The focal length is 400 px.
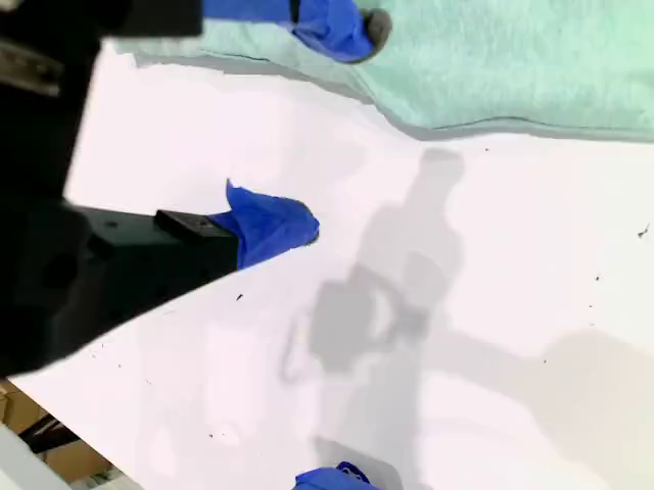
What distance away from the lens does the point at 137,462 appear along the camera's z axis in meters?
0.27

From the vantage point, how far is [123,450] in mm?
275
